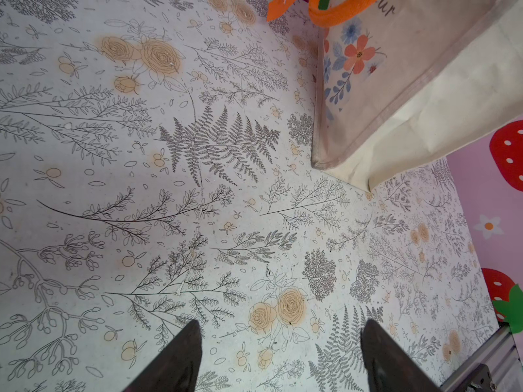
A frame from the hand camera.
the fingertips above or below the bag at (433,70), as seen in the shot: below
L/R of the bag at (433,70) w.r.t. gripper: right
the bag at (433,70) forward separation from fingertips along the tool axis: 18.5 cm
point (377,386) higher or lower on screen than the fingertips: lower
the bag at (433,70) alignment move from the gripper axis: right by 14.5 cm and up by 10.0 cm
